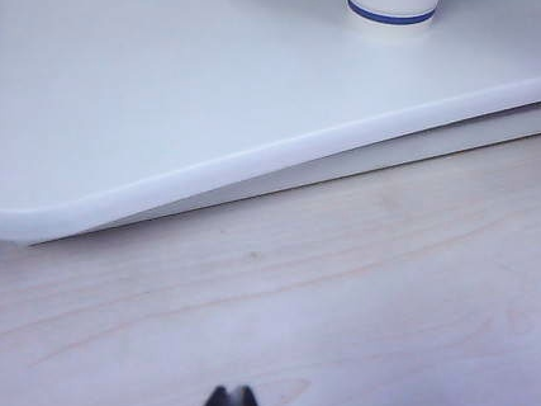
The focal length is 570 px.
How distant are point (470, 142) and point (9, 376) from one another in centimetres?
27.0

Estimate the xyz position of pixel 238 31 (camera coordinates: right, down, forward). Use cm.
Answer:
(-1.9, -10.4, 34.5)

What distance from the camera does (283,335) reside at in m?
0.26

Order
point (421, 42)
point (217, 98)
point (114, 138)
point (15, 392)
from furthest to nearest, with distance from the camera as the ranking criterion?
point (421, 42)
point (217, 98)
point (114, 138)
point (15, 392)

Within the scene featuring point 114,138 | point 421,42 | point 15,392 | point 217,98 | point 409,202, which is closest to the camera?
point 15,392

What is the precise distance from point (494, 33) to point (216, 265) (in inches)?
8.89

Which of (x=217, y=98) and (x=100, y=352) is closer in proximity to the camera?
(x=100, y=352)

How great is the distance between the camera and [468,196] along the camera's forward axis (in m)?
0.32

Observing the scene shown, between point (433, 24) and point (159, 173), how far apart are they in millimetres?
212

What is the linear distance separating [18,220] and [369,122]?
16.5cm

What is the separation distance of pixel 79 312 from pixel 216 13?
0.20 metres

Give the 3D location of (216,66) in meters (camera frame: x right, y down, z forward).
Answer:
(-0.030, -0.075, 0.313)

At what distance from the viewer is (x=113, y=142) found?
26.2 cm

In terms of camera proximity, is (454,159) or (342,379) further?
(454,159)

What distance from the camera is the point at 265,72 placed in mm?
311

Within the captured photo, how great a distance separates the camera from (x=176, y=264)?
0.935 feet

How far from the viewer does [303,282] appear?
27.8 centimetres

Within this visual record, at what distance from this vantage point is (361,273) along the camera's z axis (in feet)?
0.93

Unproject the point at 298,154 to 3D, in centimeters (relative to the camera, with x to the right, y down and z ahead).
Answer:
(1.3, -2.3, 27.4)

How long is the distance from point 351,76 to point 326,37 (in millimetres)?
45

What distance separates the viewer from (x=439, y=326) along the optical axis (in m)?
0.26

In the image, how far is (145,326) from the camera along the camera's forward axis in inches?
10.19

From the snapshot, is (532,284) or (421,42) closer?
(532,284)
